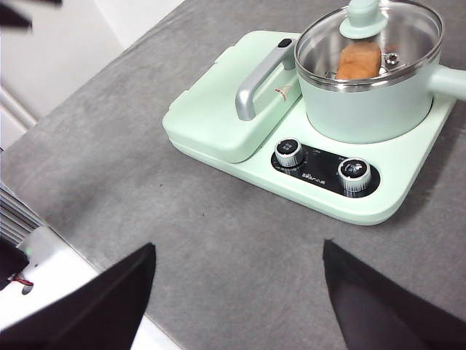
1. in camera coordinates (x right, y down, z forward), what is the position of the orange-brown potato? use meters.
[0.132, -0.121, 0.358]
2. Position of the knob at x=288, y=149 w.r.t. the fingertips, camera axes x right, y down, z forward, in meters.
[0.060, -0.060, 0.276]
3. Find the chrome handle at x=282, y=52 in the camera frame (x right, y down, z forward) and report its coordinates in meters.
[0.058, -0.162, 0.442]
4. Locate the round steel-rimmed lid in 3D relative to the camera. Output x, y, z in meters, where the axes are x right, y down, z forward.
[0.197, -0.153, 0.379]
